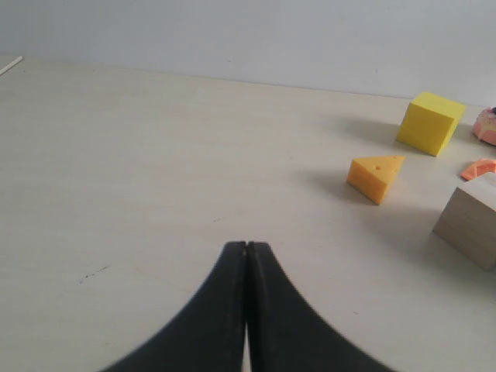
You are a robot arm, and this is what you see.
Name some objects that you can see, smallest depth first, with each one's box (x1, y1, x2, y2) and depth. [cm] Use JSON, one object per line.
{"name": "beige wooden block", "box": [434, 173, 496, 270], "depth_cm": 36.8}
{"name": "orange triangular block", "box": [347, 156, 405, 205], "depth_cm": 42.1}
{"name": "orange triangular block", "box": [460, 158, 496, 181], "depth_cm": 49.6}
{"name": "yellow cube", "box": [396, 92, 465, 156], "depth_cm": 51.7}
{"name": "pink toy", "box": [474, 107, 496, 145], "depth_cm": 57.3}

